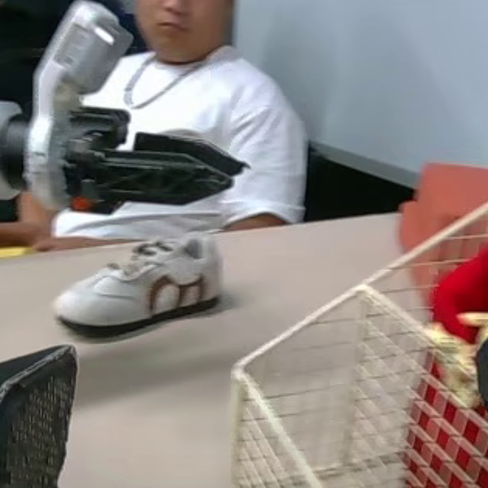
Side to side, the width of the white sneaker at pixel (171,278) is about 2.3 in.
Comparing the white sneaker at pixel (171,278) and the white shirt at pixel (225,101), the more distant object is the white shirt.
